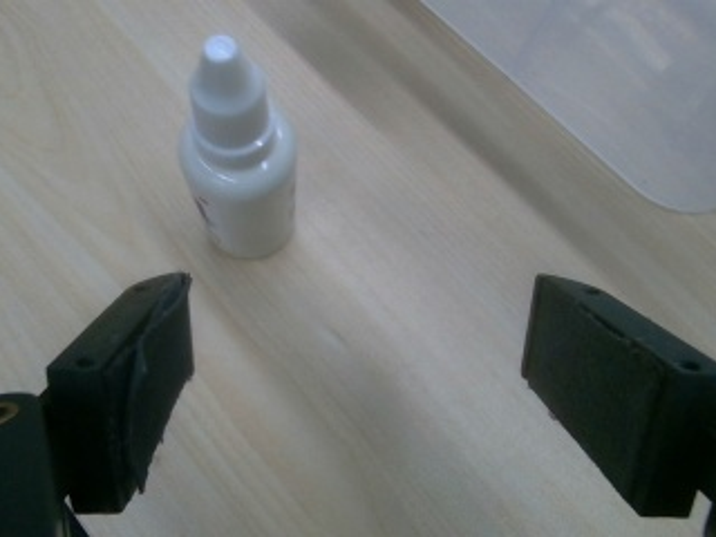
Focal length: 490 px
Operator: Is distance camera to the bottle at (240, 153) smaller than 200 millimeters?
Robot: Yes.
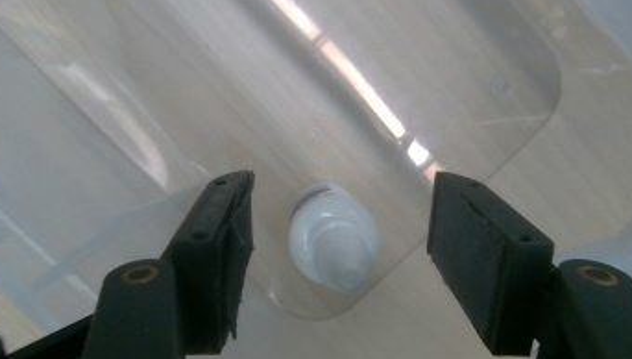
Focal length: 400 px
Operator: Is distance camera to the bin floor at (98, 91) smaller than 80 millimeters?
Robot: No.
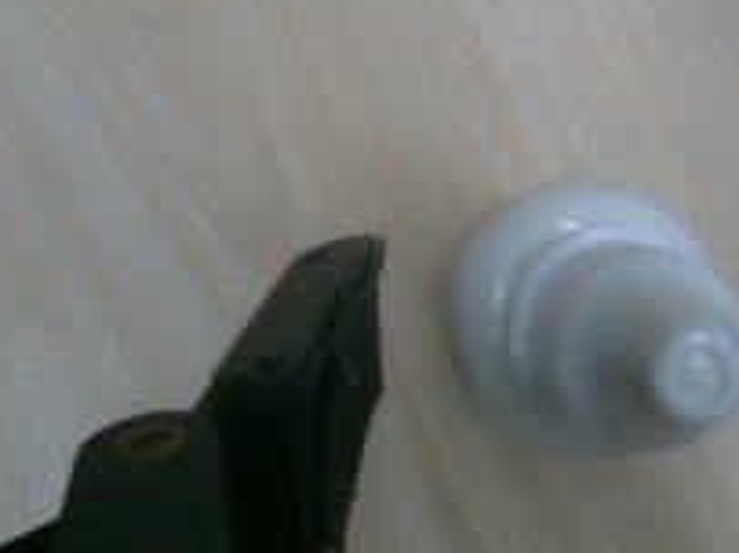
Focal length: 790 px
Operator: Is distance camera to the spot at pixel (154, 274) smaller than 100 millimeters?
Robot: No.
